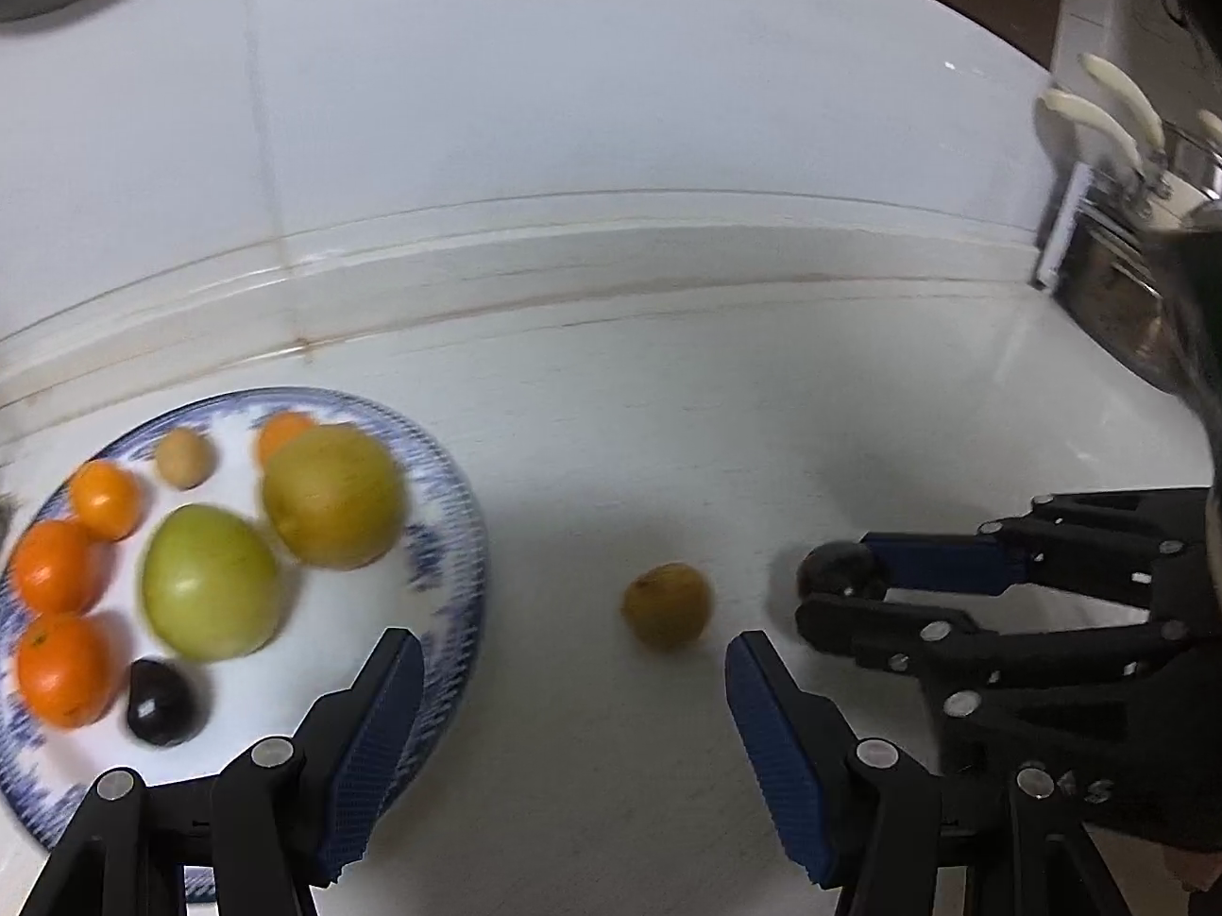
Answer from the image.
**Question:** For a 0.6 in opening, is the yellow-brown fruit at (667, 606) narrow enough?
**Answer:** No

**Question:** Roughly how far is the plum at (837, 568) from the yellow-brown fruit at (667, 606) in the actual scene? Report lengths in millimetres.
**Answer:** About 52 mm.

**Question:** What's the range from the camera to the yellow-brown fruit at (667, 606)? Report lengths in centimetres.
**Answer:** The camera is 16.5 cm from the yellow-brown fruit at (667, 606).

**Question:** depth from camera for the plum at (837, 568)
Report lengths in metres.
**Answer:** Roughly 0.157 m from the viewpoint.

